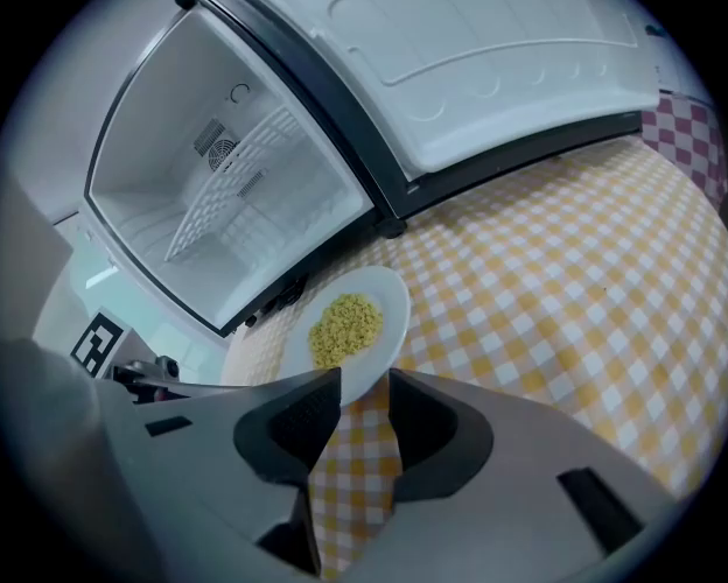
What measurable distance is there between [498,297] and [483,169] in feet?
0.39

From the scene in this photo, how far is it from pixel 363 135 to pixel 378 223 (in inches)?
4.49

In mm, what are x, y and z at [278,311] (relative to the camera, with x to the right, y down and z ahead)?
(-161, 39, 311)

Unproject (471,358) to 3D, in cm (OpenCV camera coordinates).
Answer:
(6.0, 3.8, 8.6)

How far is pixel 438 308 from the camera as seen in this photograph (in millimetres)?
120

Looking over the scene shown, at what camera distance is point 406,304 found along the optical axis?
0.441 ft

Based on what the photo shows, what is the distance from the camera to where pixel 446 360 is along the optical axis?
0.309ft

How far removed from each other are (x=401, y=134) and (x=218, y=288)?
1.416 feet

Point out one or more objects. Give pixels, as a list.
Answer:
- plate (347, 329)

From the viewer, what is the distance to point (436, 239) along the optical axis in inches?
6.59

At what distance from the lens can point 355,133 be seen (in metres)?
0.12

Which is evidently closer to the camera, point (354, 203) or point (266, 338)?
point (354, 203)

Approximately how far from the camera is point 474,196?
0.17 metres

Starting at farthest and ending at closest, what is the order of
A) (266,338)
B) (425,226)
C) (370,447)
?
1. (266,338)
2. (425,226)
3. (370,447)

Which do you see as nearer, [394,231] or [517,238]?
[517,238]

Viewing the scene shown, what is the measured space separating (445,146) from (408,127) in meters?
0.04

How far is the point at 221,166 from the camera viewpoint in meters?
0.17

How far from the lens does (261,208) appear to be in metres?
0.36
